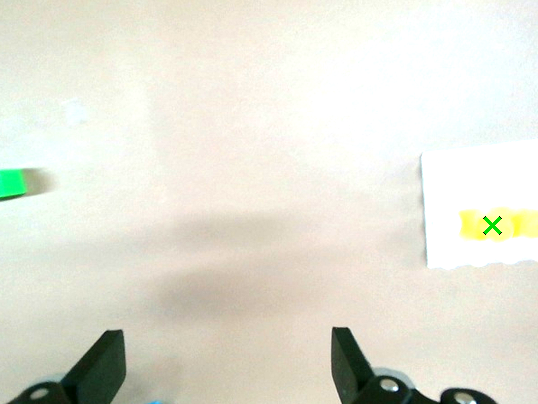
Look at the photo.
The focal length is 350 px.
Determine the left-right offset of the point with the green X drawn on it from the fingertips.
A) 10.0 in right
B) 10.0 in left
A) 10.0 in right
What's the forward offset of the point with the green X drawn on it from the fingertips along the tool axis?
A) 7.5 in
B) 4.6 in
A) 7.5 in
